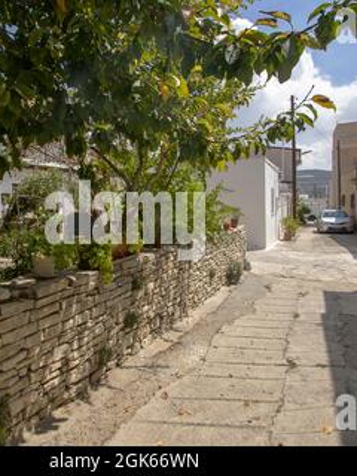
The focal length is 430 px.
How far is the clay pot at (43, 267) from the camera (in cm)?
394.9
